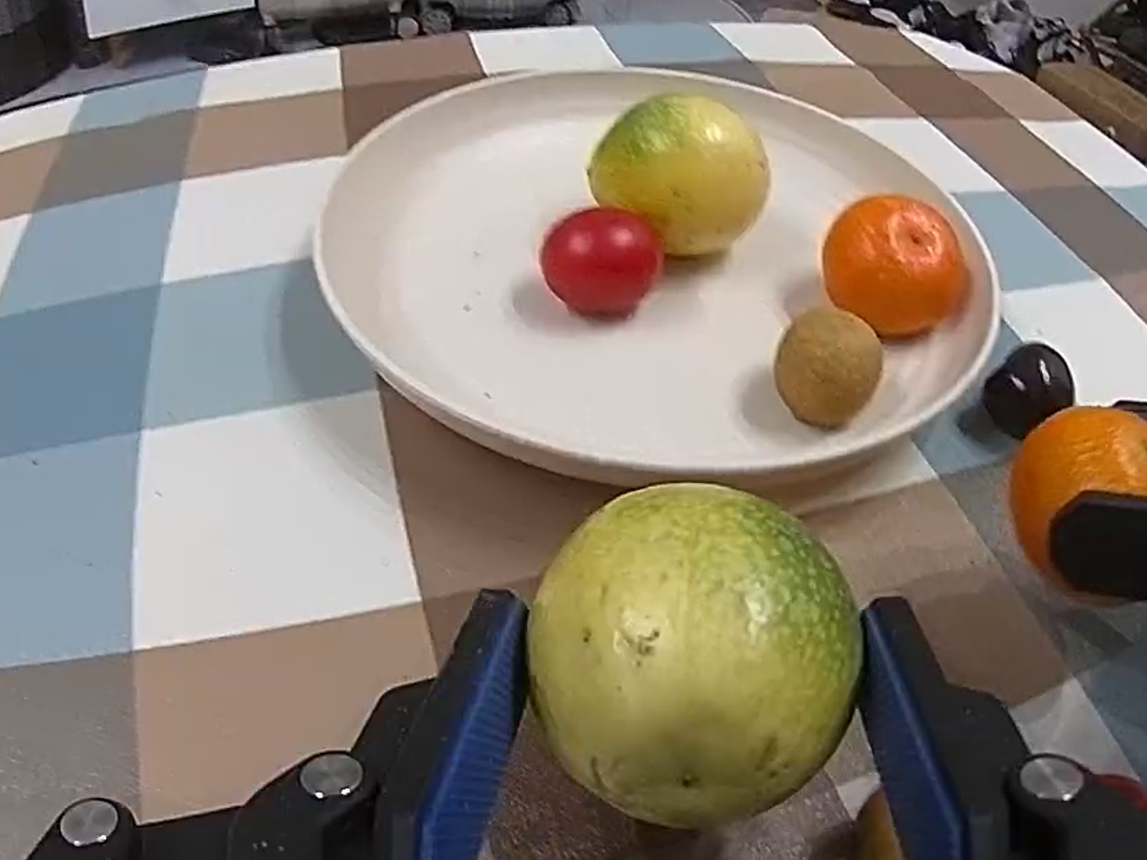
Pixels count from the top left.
If you scanned the image starting at its right edge, which would you reach last, the red tomato seen at (602, 262) or the brown kiwi?
=> The red tomato
Should the camera pan left to bring the brown kiwi to the centre of the shot?
=> No
